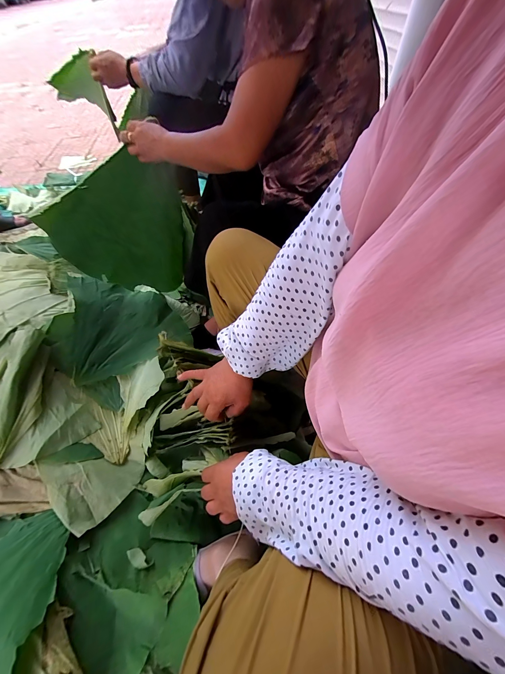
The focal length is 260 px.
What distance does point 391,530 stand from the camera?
8.35 inches

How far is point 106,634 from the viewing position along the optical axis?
0.49 m

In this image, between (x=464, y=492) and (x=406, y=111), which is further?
(x=406, y=111)

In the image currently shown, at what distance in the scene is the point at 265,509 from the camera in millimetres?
338

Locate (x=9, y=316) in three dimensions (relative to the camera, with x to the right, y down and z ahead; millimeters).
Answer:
(-703, -58, 745)

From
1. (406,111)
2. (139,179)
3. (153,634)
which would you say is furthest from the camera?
(139,179)

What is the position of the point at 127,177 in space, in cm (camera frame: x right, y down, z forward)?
(-33.4, -42.6, 68.7)

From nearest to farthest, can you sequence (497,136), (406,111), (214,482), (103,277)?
(497,136) → (406,111) → (214,482) → (103,277)

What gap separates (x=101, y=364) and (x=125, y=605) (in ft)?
1.79

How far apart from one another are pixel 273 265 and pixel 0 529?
0.82 meters

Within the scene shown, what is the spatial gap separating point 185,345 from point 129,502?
0.40 metres

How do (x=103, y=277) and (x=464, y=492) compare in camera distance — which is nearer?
(x=464, y=492)

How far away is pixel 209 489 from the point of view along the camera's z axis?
43.8cm

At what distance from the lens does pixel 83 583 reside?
50.5 centimetres

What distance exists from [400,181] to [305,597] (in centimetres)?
37.4

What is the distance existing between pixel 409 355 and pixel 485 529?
0.11m

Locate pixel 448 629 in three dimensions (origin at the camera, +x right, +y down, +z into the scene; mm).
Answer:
(124, 185, 163)

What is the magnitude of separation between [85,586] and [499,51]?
0.87 metres

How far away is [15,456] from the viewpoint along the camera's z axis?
0.62 metres

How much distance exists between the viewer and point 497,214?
14.0cm

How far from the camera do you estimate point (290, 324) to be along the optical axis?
1.266 ft

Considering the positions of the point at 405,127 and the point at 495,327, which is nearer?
the point at 495,327

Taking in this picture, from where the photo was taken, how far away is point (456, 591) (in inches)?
6.16
